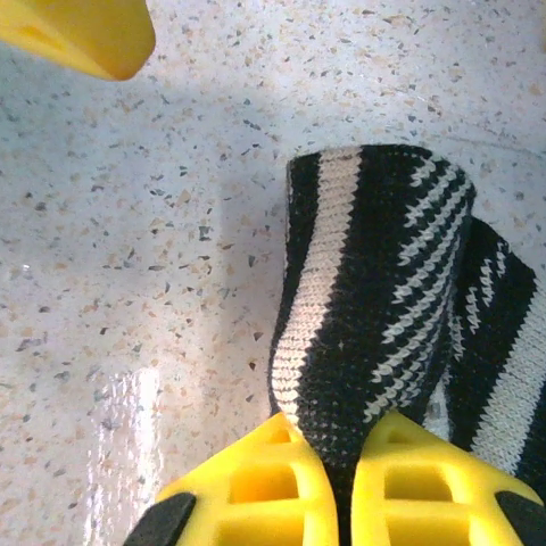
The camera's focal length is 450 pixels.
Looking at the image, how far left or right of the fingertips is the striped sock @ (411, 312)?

1.2 centimetres to the right

